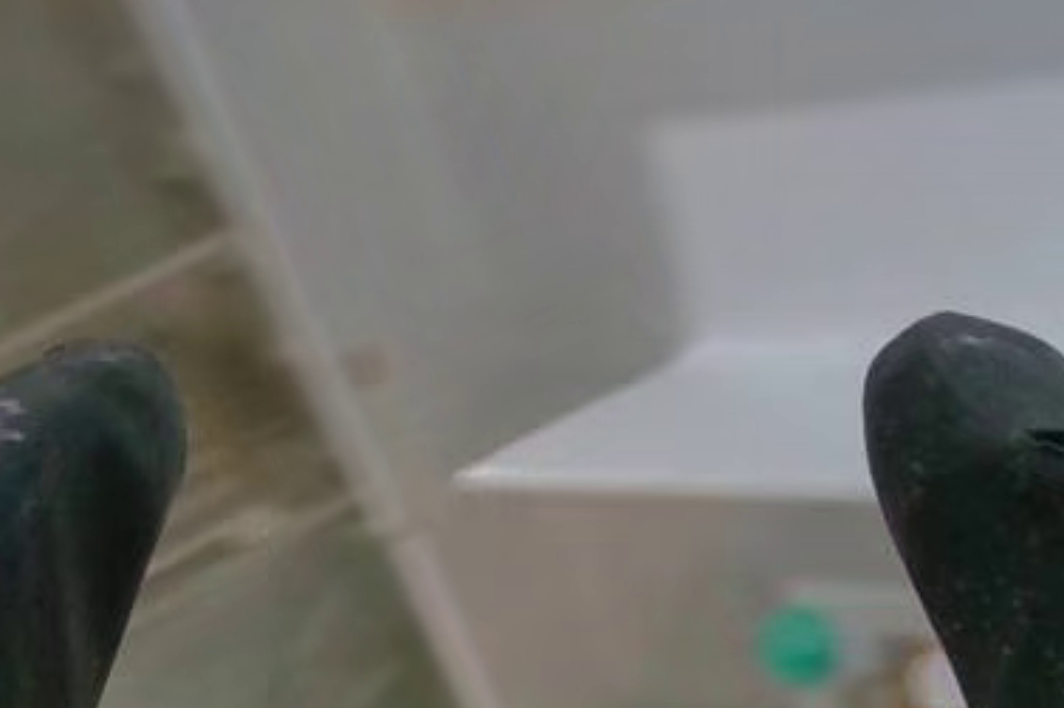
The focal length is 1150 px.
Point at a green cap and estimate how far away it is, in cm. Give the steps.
Pixel: (797, 641)
Endpoints: (760, 647), (836, 647)
Apparent size = 836 - 760 = 76 px
Physical size ≈ 3.0 cm
Depth = focal length × physical size / apparent size = 1150 × 3.0 / 76 = 45.4 cm
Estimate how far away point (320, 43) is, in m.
0.354
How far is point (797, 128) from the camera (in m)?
0.367
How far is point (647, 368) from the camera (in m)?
0.439
